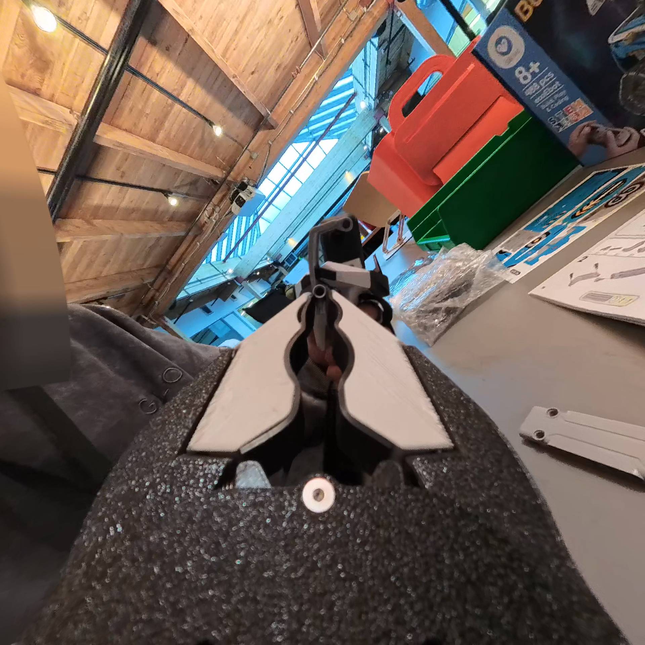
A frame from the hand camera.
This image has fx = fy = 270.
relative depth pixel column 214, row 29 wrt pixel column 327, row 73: -1.5 m.
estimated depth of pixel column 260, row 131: 4.6 m.
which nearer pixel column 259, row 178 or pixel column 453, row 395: Pixel column 453, row 395.
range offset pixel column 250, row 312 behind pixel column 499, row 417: 1.2 m.
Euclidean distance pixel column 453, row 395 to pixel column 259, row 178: 5.6 m.
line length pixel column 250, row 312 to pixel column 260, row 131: 4.6 m.
